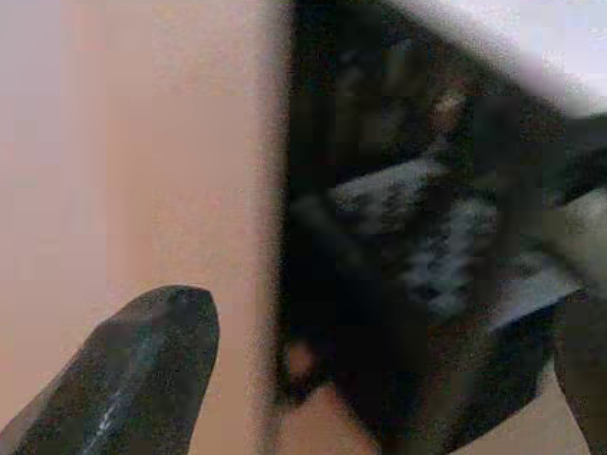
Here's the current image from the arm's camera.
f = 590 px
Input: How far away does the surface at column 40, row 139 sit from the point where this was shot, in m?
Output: 0.333 meters.
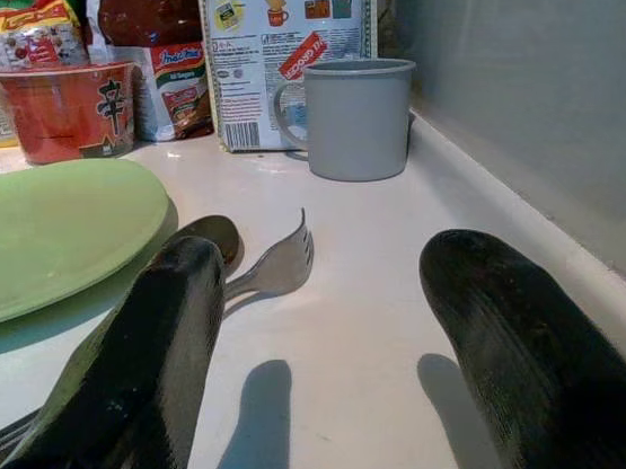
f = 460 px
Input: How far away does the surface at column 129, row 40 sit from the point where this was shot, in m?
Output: 0.441 meters.
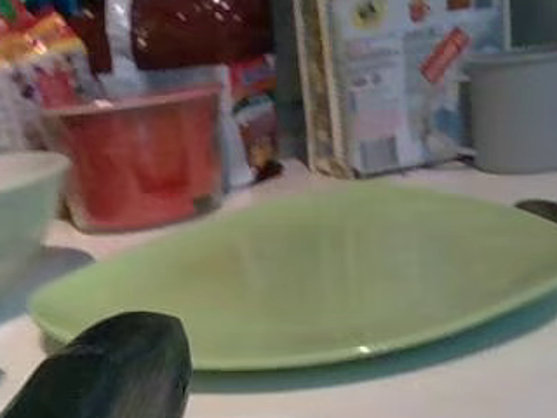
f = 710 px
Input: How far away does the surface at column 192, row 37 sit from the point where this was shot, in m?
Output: 0.550 meters.
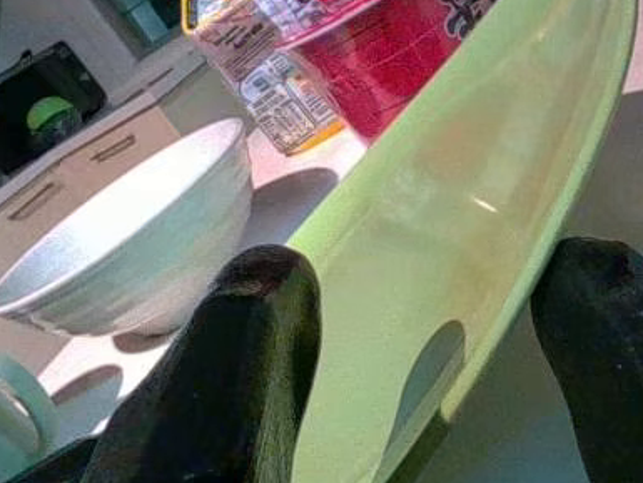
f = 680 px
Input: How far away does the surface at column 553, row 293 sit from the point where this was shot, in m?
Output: 0.087 meters.
